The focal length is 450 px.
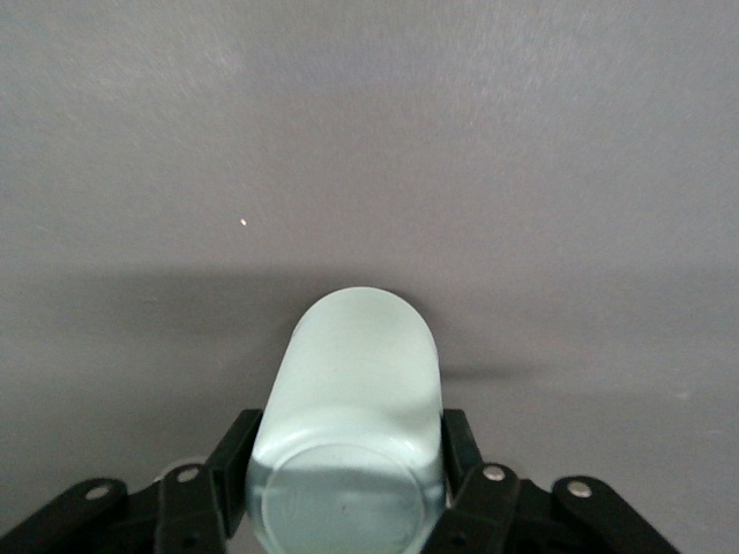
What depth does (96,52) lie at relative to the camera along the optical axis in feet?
0.596

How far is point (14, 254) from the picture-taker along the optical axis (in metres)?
0.201

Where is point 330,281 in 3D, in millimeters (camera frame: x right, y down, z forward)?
(-19, 1, 201)

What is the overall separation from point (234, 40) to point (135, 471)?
21.0cm

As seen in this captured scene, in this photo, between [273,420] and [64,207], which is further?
[64,207]

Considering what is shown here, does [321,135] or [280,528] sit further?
[321,135]

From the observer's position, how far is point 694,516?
225 millimetres

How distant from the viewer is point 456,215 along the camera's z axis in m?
0.194

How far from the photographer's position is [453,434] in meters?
0.136

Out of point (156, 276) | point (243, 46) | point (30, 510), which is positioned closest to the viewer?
point (243, 46)

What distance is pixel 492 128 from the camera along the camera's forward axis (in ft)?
0.609

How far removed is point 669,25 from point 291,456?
8.31 inches

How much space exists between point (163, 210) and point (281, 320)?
0.071m

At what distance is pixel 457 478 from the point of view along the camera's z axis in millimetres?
121

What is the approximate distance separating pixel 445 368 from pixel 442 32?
14.5 centimetres

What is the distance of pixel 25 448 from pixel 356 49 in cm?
24.8

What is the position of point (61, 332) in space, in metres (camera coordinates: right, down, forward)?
(-0.147, 0.026, 0.209)

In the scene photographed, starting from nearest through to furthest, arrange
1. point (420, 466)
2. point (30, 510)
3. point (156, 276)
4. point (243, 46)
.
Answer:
point (420, 466) < point (243, 46) < point (156, 276) < point (30, 510)

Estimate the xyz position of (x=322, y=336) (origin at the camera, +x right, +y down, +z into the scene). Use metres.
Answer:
(-0.018, 0.020, 0.158)

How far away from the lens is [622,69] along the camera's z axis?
180 mm

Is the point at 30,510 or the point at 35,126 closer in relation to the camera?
the point at 35,126

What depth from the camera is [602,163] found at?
0.188 m

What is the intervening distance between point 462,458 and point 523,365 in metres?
0.097
